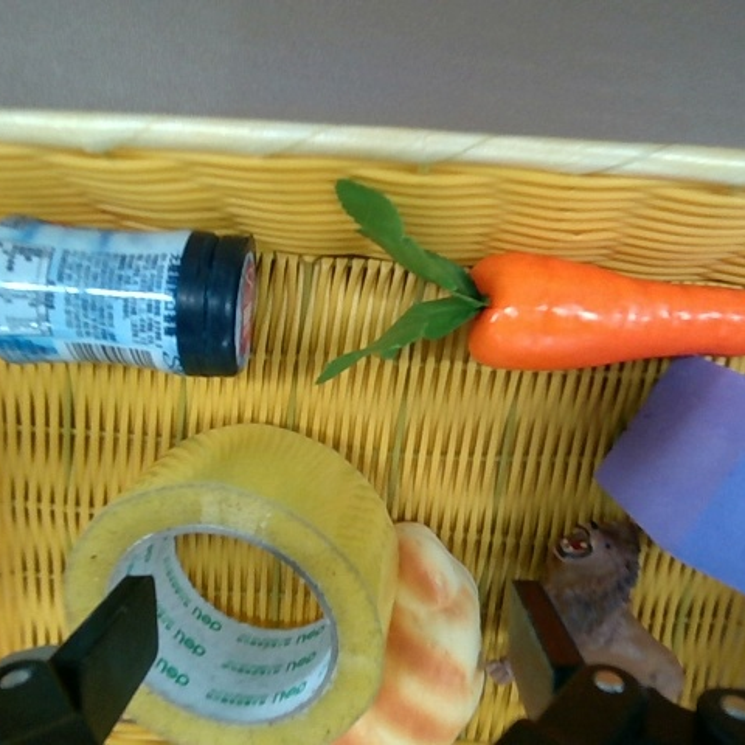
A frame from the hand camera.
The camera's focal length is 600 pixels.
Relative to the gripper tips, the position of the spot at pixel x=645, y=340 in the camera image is higher.
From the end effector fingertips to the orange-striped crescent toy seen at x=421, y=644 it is 0.088 m.
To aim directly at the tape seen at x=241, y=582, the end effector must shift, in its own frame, down.
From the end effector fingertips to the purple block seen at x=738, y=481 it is 0.128 m.
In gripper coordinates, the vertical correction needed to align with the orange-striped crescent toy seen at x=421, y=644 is 0.053 m down.
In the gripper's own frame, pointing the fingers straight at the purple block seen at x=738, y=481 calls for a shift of 0.123 m right and 0.024 m up.
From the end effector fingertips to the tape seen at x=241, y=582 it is 0.116 m.
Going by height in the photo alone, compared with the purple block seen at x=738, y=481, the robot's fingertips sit lower.
